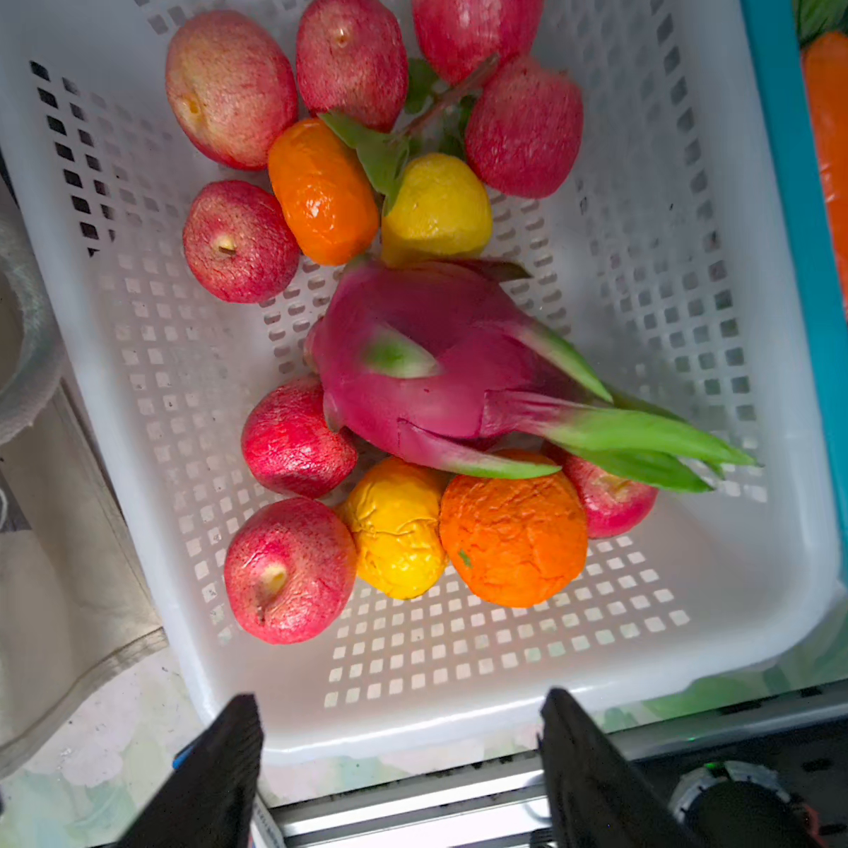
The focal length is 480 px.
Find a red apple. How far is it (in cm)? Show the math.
Location: (290, 555)
Edges: (244, 526), (335, 617)
Span in the image = √((335 - 244)² + (617 - 526)²) = 129 px
Actual span ≈ 5.6 cm
Depth = focal length · actual span / span in the image = 480 · 5.6 / 129 = 20.8 cm
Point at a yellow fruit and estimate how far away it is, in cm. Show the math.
Location: (436, 222)
Edges: (388, 213), (488, 199)
Span in the image = √((488 - 388)² + (213 - 199)²) = 101 px
Actual span ≈ 4.7 cm
Depth = focal length · actual span / span in the image = 480 · 4.7 / 101 = 22.3 cm
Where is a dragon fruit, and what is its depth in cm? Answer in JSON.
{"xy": [441, 369], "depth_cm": 17.7}
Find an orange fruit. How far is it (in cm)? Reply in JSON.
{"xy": [319, 178], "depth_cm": 21.4}
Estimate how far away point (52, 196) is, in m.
0.192
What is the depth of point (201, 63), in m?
0.212
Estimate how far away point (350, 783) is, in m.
0.329
